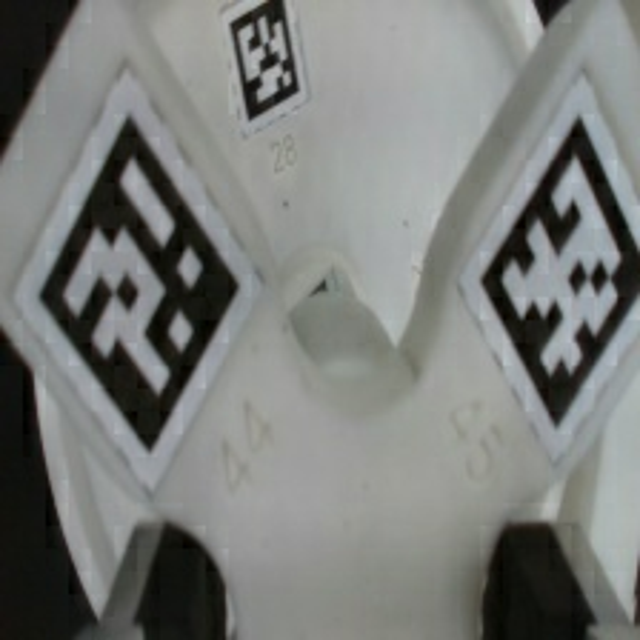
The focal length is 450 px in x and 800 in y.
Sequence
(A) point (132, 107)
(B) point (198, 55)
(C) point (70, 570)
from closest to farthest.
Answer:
1. (A) point (132, 107)
2. (B) point (198, 55)
3. (C) point (70, 570)

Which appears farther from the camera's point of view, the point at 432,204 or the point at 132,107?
the point at 432,204

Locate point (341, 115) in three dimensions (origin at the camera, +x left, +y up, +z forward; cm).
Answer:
(-0.6, 4.2, 16.9)

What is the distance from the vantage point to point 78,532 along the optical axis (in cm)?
16.6

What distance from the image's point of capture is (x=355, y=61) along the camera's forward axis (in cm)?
16.6

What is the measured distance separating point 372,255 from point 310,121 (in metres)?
0.037

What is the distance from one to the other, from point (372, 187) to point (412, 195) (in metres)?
0.016

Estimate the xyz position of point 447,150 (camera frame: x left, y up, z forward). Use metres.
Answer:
(-0.047, 0.035, 0.173)

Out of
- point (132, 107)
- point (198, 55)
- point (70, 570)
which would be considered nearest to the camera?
point (132, 107)

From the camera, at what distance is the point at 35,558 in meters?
0.186

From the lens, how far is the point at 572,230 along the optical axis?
57mm

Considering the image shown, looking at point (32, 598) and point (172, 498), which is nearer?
point (172, 498)

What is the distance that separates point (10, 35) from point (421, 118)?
152mm

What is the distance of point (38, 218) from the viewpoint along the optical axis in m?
0.053

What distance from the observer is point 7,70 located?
0.538 feet

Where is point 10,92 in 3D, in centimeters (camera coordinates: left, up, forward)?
(11.5, 4.6, 16.5)

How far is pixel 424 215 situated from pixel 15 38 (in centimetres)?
15.5

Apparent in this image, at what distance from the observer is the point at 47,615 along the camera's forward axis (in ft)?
0.618

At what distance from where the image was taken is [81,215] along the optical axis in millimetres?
54

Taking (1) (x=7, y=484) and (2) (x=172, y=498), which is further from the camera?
(1) (x=7, y=484)

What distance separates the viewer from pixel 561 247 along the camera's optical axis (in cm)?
5.8
